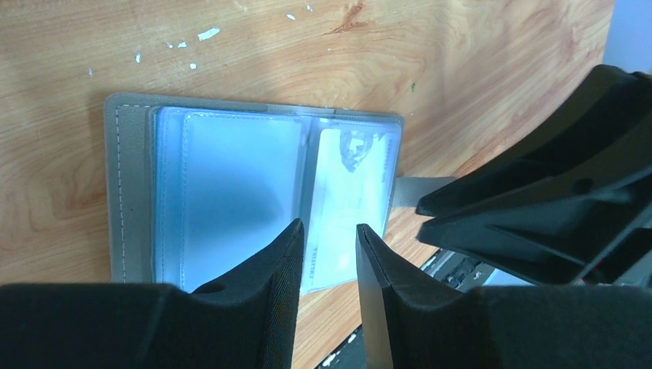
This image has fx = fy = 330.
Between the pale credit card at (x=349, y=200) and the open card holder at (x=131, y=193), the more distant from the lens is the pale credit card.
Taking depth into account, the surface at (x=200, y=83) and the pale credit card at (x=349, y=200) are 9.4 centimeters apart.
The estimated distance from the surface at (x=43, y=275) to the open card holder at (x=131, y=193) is 3.9 centimeters.
